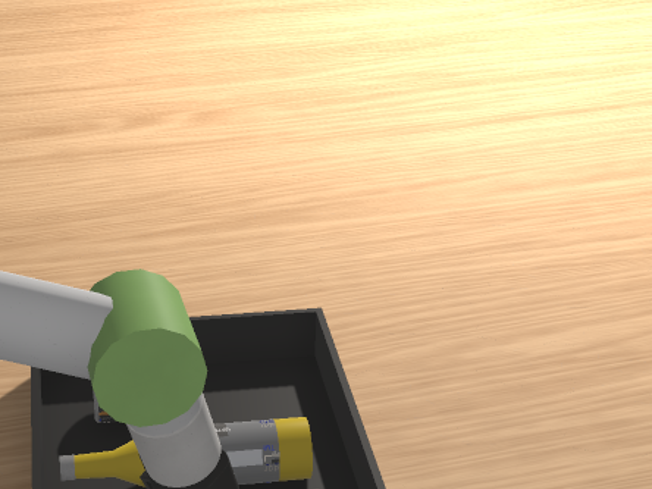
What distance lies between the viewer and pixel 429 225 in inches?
97.18

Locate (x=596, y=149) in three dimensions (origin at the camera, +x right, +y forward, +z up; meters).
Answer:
(0.502, 2.765, 0.177)

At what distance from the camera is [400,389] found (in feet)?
6.63

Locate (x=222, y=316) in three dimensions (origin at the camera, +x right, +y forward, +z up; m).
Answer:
(-0.142, 2.038, -0.099)

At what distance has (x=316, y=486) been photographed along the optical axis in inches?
71.58

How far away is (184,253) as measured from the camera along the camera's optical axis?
2360mm

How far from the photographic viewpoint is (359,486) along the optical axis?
181.4 cm

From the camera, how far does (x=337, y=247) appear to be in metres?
2.39

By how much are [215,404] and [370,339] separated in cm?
27.8

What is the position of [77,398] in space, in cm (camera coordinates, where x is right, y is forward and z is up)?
(-33.3, 197.8, -20.6)

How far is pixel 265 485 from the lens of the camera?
71.58 inches

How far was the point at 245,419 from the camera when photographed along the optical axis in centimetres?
194.5

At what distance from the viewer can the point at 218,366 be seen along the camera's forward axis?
2058 mm
